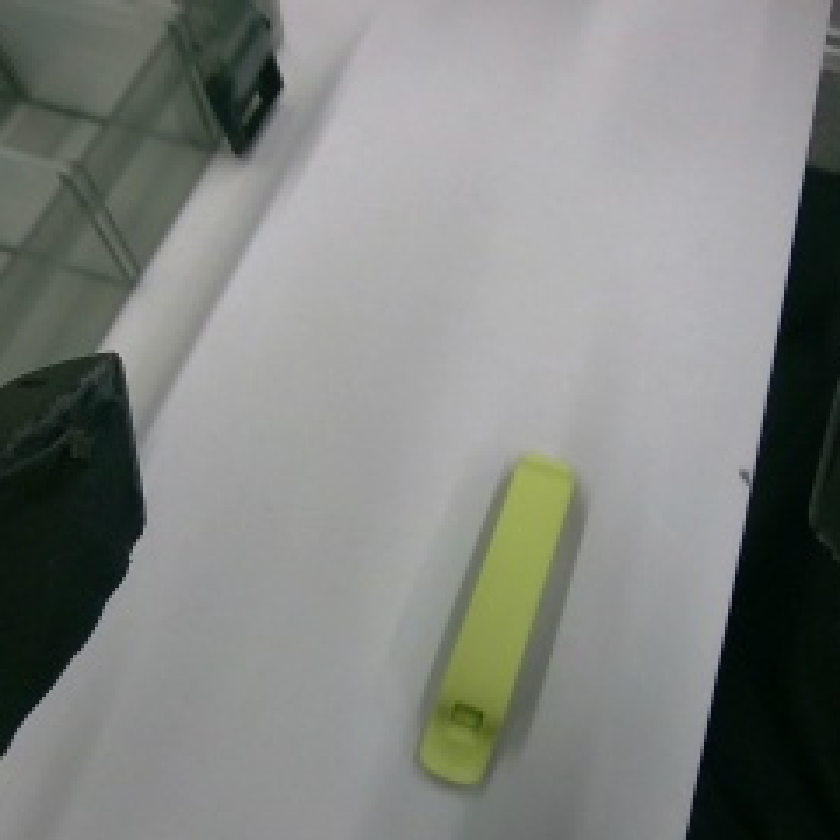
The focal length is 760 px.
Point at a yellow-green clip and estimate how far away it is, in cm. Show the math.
Pixel: (495, 621)
Opposite edges: (446, 777), (554, 459)
Span in the image = √((554 − 446)² + (777 − 459)²) = 336 px
Physical span ≈ 6.7 cm
Distance from the camera = focal length × physical span / span in the image = 760 × 6.7 / 336 = 15.2 cm
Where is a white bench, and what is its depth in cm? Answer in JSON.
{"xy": [509, 225], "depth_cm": 20.2}
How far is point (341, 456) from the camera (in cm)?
17.3
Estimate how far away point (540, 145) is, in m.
0.214
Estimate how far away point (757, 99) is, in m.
0.222
